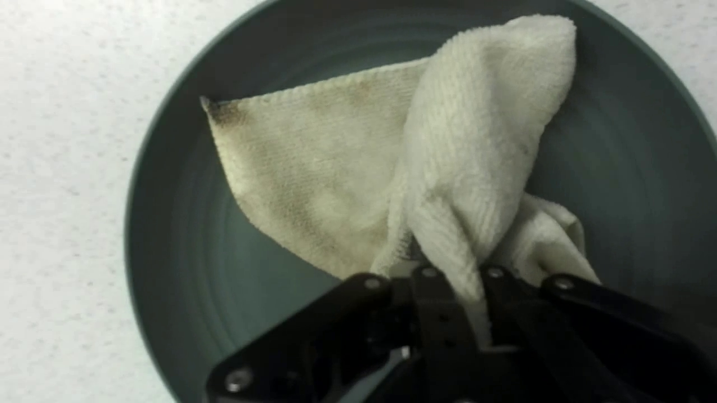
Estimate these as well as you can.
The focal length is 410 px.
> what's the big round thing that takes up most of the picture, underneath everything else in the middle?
it's a dark green plate.
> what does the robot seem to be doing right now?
it looks like it's wiping the plate with a cloth, or picking the cloth up off it.
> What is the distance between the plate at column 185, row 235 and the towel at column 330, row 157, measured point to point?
~85 mm
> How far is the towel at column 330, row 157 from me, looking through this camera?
The depth is 195 mm.
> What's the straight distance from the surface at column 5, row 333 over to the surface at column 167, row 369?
Around 119 mm.
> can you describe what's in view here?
a black gripper reaches in from the bottom and is holding a bunched-up, off-white cloth with some dark stains on one corner. the cloth is over a dark green plate, which sits on a white speckled surface.
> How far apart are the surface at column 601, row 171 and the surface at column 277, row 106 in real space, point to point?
approx 152 mm
